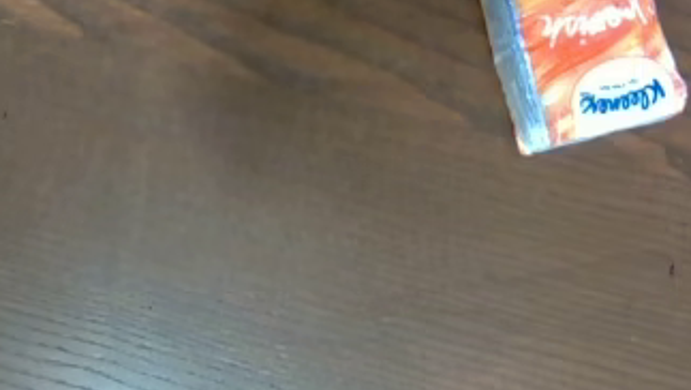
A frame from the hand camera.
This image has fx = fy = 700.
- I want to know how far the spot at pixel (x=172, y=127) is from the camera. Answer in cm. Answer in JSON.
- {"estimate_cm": 28.2}
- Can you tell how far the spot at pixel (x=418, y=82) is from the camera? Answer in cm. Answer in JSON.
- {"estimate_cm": 29.6}
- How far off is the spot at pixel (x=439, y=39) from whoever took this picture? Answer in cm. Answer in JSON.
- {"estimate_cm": 29.8}
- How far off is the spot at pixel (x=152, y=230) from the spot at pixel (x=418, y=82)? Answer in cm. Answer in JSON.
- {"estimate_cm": 12.4}
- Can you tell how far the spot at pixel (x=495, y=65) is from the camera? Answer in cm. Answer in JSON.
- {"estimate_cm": 30.1}
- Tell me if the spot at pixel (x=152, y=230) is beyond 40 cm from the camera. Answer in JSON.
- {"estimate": false}
